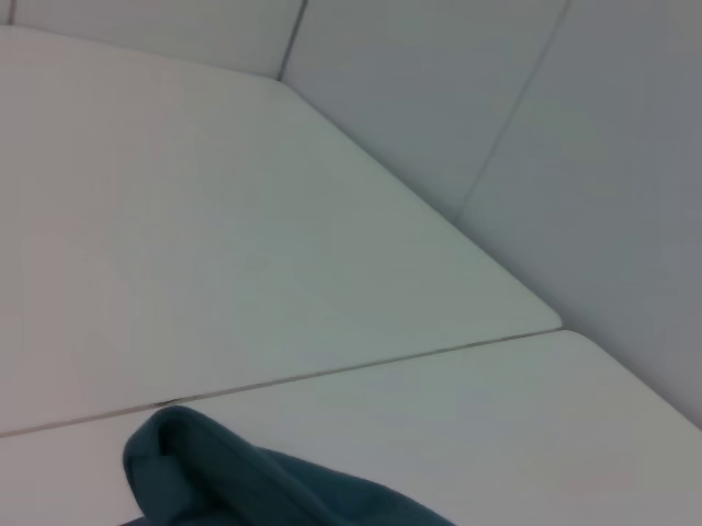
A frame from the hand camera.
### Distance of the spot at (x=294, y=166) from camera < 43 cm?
nope

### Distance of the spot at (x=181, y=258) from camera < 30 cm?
nope

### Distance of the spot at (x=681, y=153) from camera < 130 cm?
yep

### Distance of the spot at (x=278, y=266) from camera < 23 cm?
nope

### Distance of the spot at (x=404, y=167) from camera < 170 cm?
yep

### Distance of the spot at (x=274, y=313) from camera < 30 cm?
nope

